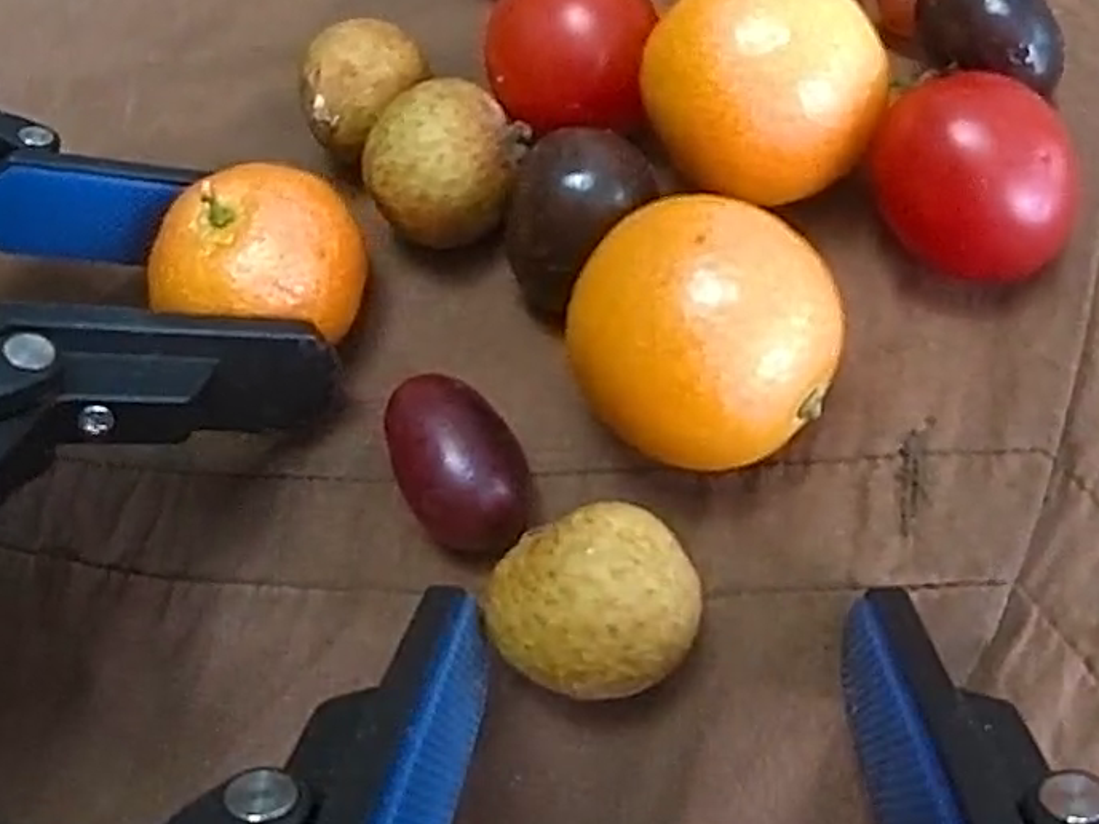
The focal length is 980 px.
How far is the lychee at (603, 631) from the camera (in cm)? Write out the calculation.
True size ≈ 2.4 cm
Edges: (552, 521), (634, 696)
Size in the image = sqrt((634 - 552)^2 + (696 - 521)^2) = 193 px
Depth = focal length * true size / size in the image = 980 * 2.4 / 193 = 12.2 cm
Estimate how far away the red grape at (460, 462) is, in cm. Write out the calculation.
True size ≈ 1.9 cm
Edges: (403, 499), (512, 430)
Size in the image = sqrt((512 - 403)^2 + (499 - 430)^2) = 129 px
Depth = focal length * true size / size in the image = 980 * 1.9 / 129 = 14.4 cm
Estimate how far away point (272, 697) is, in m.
0.136
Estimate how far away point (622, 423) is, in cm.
12.8
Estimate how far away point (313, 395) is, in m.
0.144
